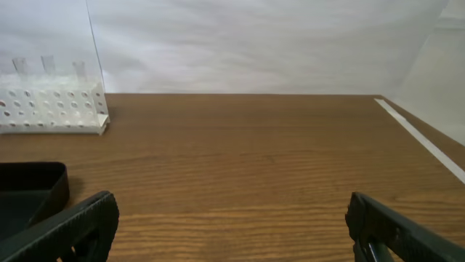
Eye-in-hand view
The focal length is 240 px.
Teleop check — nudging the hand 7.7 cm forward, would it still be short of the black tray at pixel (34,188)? yes
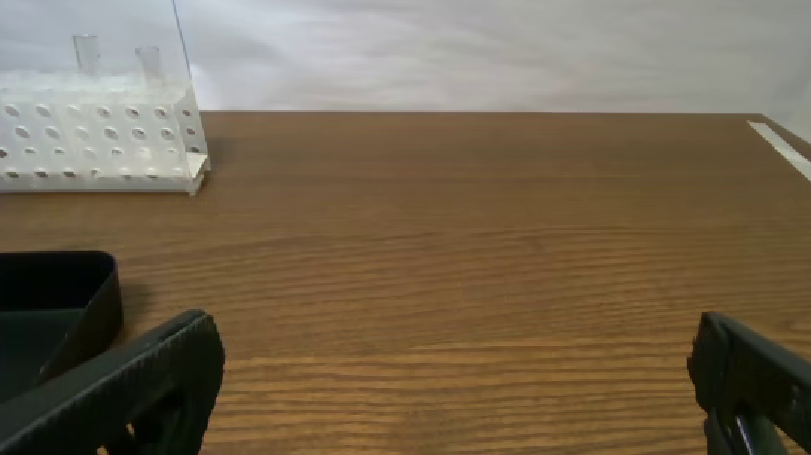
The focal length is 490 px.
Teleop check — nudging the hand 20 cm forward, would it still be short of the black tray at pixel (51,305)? no
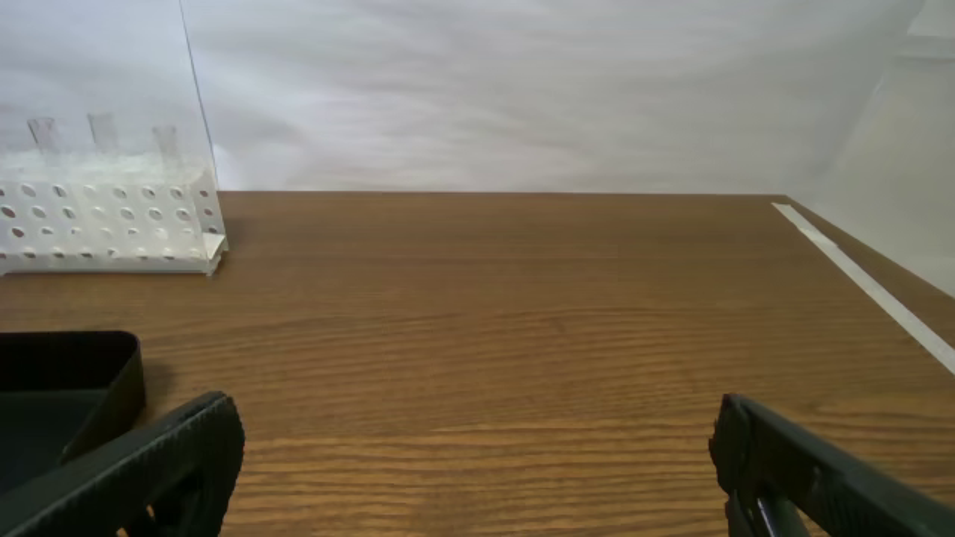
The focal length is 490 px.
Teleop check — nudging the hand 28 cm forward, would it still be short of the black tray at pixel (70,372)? no
